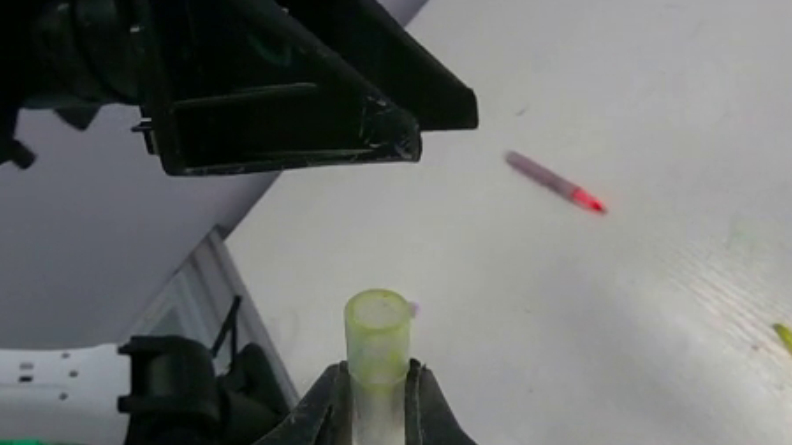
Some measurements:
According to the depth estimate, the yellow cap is 127 millimeters from the camera.
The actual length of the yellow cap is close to 20 millimeters.
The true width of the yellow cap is 12 millimeters.
